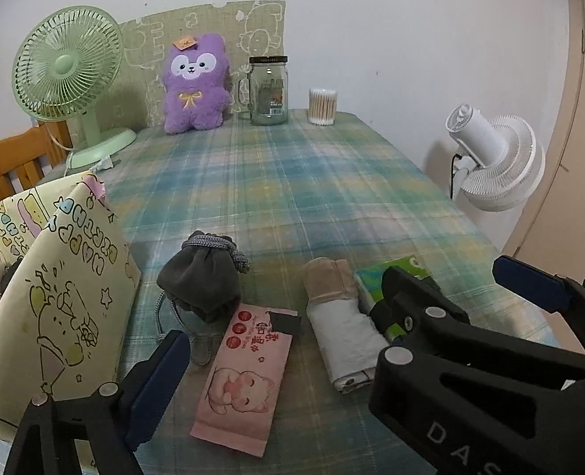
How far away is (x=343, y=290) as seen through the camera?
0.558ft

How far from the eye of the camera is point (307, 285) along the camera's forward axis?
0.177m

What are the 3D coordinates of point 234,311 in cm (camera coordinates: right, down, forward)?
(-3.7, 4.7, 16.8)

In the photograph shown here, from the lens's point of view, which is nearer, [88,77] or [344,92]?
[88,77]

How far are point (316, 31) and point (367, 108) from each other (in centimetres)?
23.4

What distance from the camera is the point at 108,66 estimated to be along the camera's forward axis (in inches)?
12.68

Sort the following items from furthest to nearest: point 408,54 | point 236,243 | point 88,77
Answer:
point 408,54 > point 88,77 > point 236,243

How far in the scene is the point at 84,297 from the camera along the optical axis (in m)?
0.108

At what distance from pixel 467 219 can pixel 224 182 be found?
29.2 cm

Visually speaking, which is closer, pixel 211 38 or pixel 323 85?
pixel 211 38

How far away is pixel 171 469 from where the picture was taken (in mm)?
91

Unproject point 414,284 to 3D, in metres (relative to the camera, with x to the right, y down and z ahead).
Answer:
(0.048, 0.018, 0.098)

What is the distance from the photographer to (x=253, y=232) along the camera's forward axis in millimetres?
240

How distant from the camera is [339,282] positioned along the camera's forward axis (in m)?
0.173

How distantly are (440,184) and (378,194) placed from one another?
646 millimetres

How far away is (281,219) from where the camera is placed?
25.7cm

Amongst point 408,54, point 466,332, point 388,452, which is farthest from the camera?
point 408,54

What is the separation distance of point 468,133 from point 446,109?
7.59 inches

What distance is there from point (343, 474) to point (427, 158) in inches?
32.36

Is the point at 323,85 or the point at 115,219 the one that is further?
the point at 323,85

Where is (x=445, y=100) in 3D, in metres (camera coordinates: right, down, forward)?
(0.432, -0.397, 0.614)

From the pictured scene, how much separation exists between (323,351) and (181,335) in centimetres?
8.1

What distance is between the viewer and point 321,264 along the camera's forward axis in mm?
183
